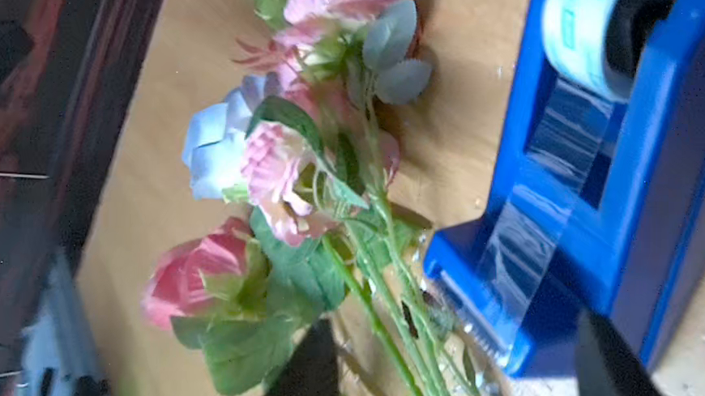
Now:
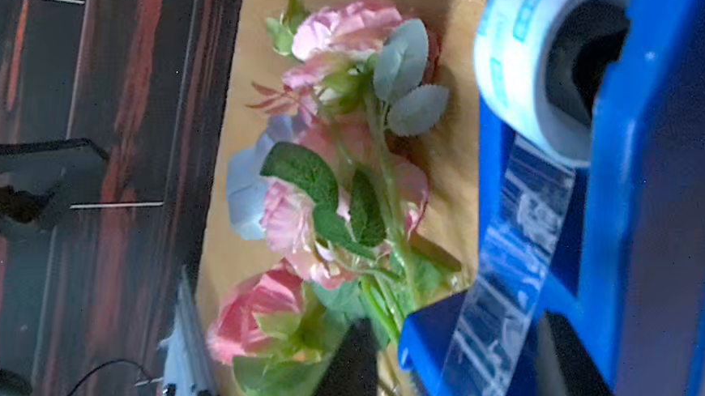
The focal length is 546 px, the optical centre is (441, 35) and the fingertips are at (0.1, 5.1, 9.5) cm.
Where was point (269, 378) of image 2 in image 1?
[214, 335]
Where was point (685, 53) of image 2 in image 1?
out of view
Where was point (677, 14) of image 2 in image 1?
out of view
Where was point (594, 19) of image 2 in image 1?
out of view
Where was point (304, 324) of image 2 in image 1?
[246, 287]
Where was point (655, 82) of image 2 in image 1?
[694, 35]
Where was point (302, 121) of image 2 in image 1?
[281, 82]
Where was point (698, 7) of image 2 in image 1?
out of view
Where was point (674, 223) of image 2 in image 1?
[678, 158]
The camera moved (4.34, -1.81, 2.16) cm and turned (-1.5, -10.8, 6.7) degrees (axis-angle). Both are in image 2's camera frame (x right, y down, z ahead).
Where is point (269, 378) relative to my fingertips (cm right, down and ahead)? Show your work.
In image 1: (214, 335)
Lens distortion: small
With the camera's turn undone = (214, 335) rotated by (1.5, 10.8, -6.7) degrees = (362, 319)
Parallax in x = 362 - 269 = 93 px
Pixels from centre = 362 - 441 = -79 px
Depth = (focal length × move right - pixels from centre × move ahead) / parallax = (546 × 4.34 - (-79) × 2.16) / 93 = (2369.64 - (-170.64)) / 93 = 2540.28 / 93 = 27.3 cm
Right of the camera ≈ -8.7 cm
Down from the camera ≈ 16.0 cm
Offset = (right, down, depth) - fingertips = (-8.7, 16.0, 27.3) - (0.1, 5.1, 9.5) = (-8.8, 10.9, 17.8) cm
Between the fingers? no
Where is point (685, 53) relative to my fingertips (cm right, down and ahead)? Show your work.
In image 1: out of view, so can't triangulate
Depth ≈ 8.2 cm
Right of the camera = (x - centre x) × depth / focal length = (685 - 441) × 8.2 / 546 = 3.7 cm
Down from the camera = (y - centre y) × depth / focal length = (53 - 35) × 8.2 / 546 = 0.3 cm
Offset = (right, down, depth) - fingertips = (3.7, 0.3, 8.2) - (0.1, 5.1, 9.5) = (3.6, -4.8, -1.3) cm
Between the fingers? no
